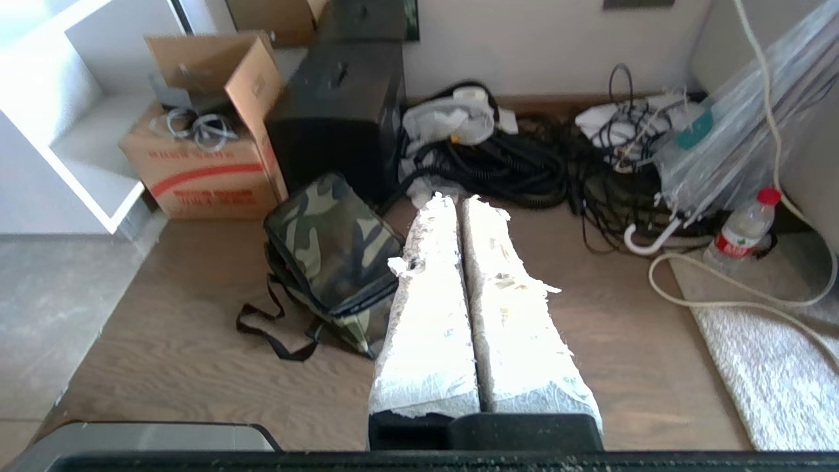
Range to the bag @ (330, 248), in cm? 75.7cm, roughly.
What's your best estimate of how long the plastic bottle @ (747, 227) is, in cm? Around 19.4cm long.
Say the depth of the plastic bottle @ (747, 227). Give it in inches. Its depth is about 30.5in.
